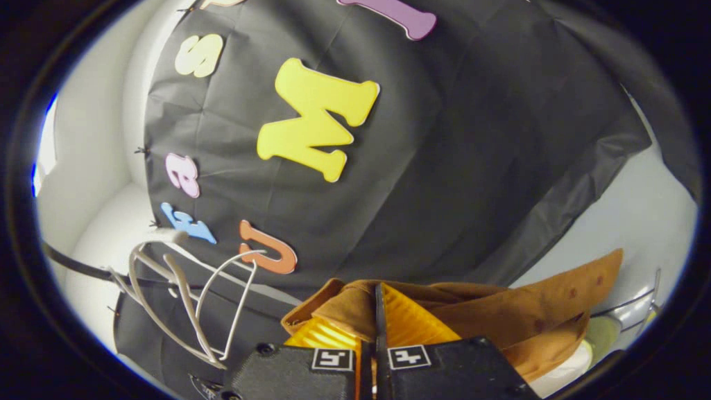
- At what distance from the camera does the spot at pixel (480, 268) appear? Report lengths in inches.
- Close to 39.4 in.
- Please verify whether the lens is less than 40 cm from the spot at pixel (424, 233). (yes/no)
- no
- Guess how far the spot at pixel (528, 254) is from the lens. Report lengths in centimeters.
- Depth: 88.0 cm.
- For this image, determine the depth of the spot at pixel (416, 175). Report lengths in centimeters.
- Approximately 67.8 cm.
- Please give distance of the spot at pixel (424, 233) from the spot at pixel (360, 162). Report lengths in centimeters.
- I get 40.4 cm.
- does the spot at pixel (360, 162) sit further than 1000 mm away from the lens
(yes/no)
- no
